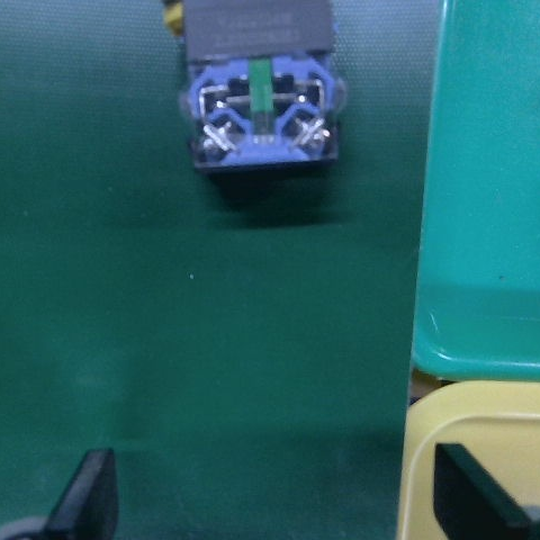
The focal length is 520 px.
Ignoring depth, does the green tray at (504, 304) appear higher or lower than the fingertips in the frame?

higher

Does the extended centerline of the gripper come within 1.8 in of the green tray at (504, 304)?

no

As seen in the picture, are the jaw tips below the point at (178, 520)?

no

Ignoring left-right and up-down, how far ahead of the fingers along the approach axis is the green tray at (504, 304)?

2.5 in

